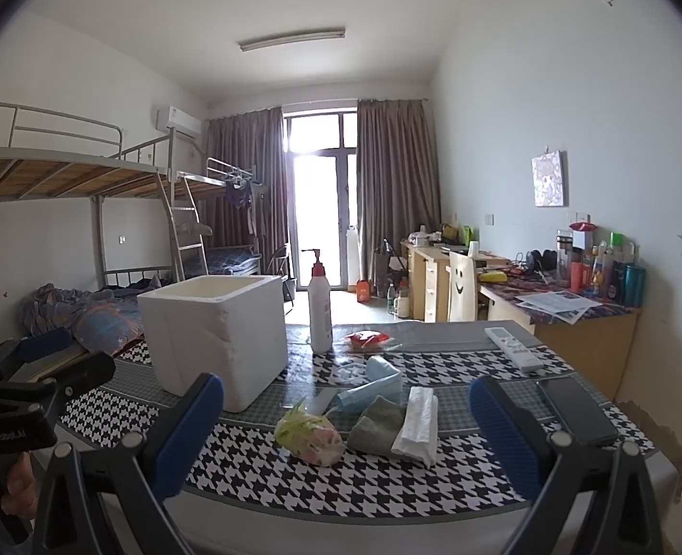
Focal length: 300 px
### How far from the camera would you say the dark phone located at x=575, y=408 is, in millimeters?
Looks like 274 millimeters.

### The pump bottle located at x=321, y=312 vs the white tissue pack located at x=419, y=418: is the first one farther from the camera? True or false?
True

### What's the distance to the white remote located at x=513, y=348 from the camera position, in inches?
The white remote located at x=513, y=348 sits about 18.3 inches away.

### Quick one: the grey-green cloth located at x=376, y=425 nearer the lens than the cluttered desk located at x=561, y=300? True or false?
True

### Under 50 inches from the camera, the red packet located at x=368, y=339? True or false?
True

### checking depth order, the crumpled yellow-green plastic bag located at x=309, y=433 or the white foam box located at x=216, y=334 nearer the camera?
It's the crumpled yellow-green plastic bag.

